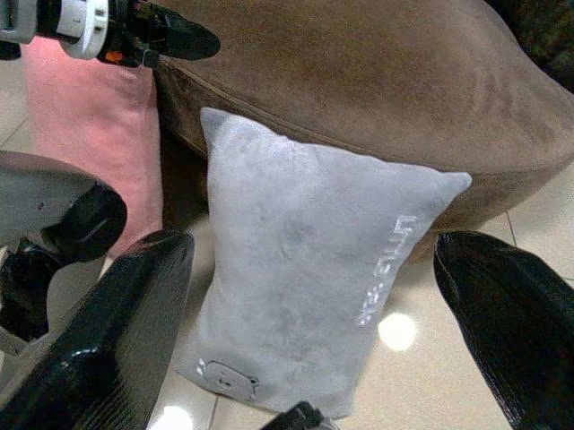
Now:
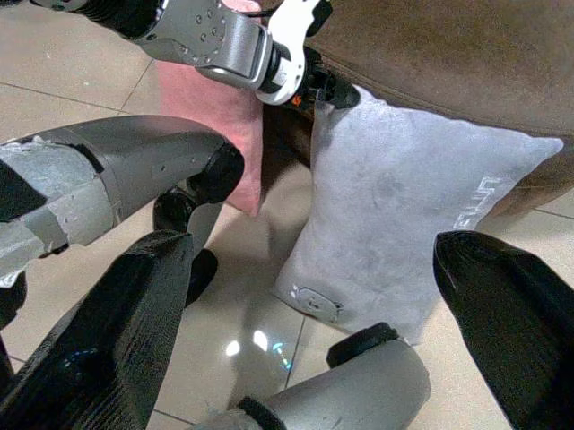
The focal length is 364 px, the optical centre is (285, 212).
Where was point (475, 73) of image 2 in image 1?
[379, 109]
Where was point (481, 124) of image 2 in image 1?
[390, 160]
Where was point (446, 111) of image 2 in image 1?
[353, 147]
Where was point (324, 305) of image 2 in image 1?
[236, 381]
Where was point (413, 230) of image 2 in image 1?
[330, 281]
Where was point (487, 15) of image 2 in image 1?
[384, 55]
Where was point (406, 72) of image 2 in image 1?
[309, 106]
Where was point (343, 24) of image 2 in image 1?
[239, 57]
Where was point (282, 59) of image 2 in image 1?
moved
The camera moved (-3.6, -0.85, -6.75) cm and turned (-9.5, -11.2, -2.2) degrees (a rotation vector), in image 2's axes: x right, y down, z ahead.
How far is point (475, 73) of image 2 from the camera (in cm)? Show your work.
In image 1: (379, 109)
Lens distortion: small
With the camera's turn undone = (379, 109) rotated by (9.5, 11.2, 2.2) degrees = (476, 34)
Shift in y = 34 - 73 = -39 px
Pixels from centre = 34 - 212 = -178 px
Depth = (focal length * move down - pixels from centre * move ahead) / shift = (364 * (-0.85) - (-178) * (-6.75)) / (-39) = (-309.4 - 1201.5) / (-39) = -1510.9 / (-39) = 38.7 cm
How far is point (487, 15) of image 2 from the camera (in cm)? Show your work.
In image 1: (384, 55)
Lens distortion: small
With the camera's turn undone = (384, 55) rotated by (9.5, 11.2, 2.2) degrees = (489, -34)
Shift in y = -34 - 15 = -49 px
Pixels from centre = -34 - 212 = -246 px
Depth = (focal length * move down - pixels from centre * move ahead) / shift = (364 * (-0.85) - (-246) * (-6.75)) / (-49) = (-309.4 - 1660.5) / (-49) = -1969.9 / (-49) = 40.2 cm
